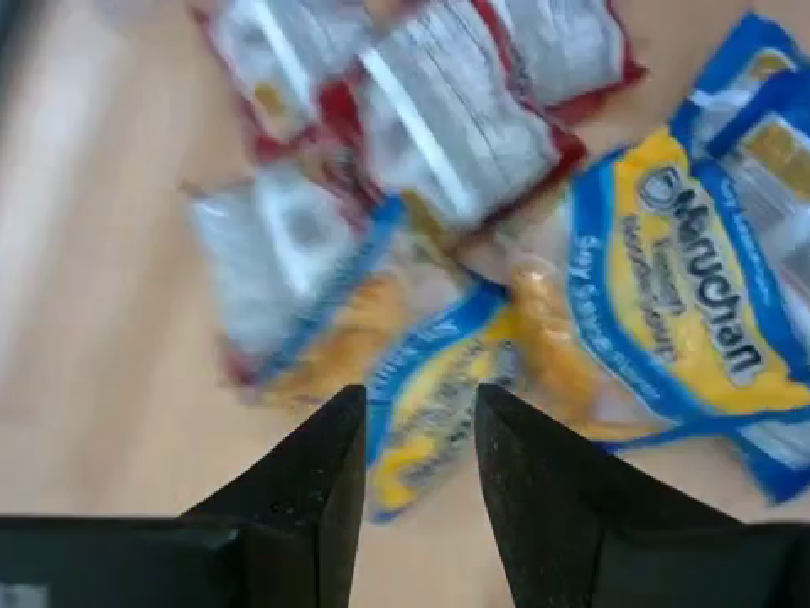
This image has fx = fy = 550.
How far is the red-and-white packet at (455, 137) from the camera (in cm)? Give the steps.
Real size ≈ 11.8 cm
Edge pixels: (389, 33), (503, 211)
Apparent size = √((503 - 389)² + (211 - 33)²) = 211 px
Distance from the camera = focal length × real size / apparent size = 550 × 11.8 / 211 = 30.8 cm
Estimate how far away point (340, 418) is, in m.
0.09
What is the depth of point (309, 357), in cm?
29.4
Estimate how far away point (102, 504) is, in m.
0.36
